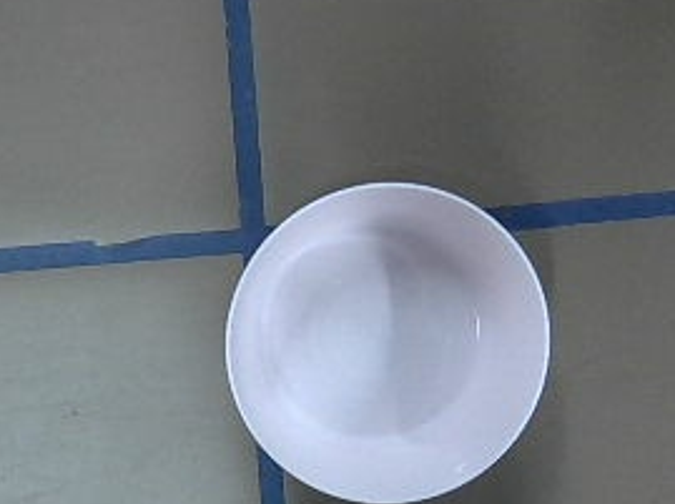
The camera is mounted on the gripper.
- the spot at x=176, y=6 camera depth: 46.4 cm.
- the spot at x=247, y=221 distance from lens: 47.0 cm.
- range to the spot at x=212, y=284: 46.9 cm.
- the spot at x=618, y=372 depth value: 48.6 cm.
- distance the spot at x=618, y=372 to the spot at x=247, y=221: 16.4 cm.
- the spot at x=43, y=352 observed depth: 46.4 cm.
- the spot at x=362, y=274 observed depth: 47.2 cm.
